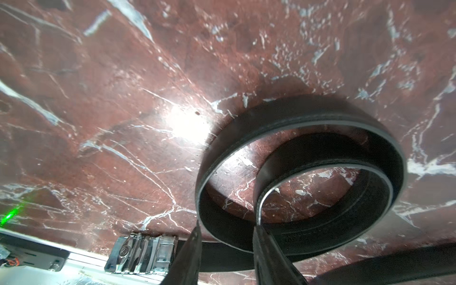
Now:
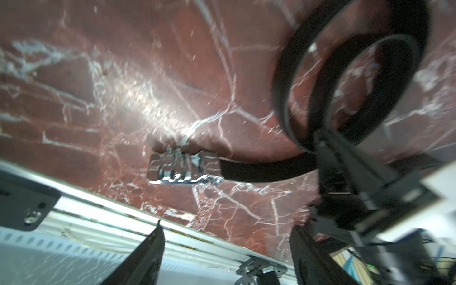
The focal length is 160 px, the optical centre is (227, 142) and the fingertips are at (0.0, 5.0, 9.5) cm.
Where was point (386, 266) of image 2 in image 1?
out of view
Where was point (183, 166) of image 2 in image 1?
[138, 256]
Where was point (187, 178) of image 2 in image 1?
[135, 273]
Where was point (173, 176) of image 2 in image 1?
[124, 271]
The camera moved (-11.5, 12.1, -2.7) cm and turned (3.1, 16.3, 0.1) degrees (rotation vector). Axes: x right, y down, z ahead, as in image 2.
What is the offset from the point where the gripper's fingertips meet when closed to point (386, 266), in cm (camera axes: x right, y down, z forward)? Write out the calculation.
Match in image 1: out of view, so can't triangulate
Depth ≈ 15.0 cm
Right of the camera ≈ 14.9 cm
Down from the camera ≈ 10.9 cm
From the fingertips = (right, down, depth) - fingertips = (14.9, 10.9, 15.0) - (0.0, 5.0, 9.5) = (14.9, 5.9, 5.5) cm
Between the fingers? no
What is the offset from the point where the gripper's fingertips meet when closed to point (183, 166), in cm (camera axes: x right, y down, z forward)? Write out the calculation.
Match in image 1: (138, 256)
Lens distortion: small
With the camera's turn undone = (138, 256) rotated by (-3.1, -16.3, -0.1) degrees = (58, 301)
Shift in y = 301 - 166 = 135 px
Pixels from centre = 301 - 142 = 159 px
Depth = (focal length · move down - pixels from centre · move ahead) / shift = (160 · 12.1 - 159 · (-2.7)) / 135 = (1936 - (-429.3)) / 135 = 2365.3 / 135 = 17.5 cm
Right of the camera = (x - centre x) · depth / focal length = (183 - 227) · 17.5 / 160 = -4.8 cm
Down from the camera = (y - centre y) · depth / focal length = (166 - 142) · 17.5 / 160 = 2.6 cm
From the fingertips = (right, down, depth) - fingertips = (-4.8, 2.6, 17.5) - (0.0, 5.0, 9.5) = (-4.8, -2.4, 8.0) cm
Between the fingers? no
